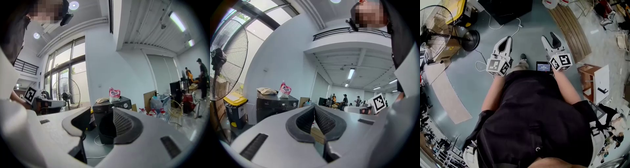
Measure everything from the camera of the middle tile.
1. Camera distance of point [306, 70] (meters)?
2.083 meters
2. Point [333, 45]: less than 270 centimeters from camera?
yes
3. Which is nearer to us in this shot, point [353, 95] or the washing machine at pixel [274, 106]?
the washing machine at pixel [274, 106]
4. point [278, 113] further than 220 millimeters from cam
yes
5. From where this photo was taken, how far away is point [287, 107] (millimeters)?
616 millimeters
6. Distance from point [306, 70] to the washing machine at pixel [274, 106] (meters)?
1.831 meters
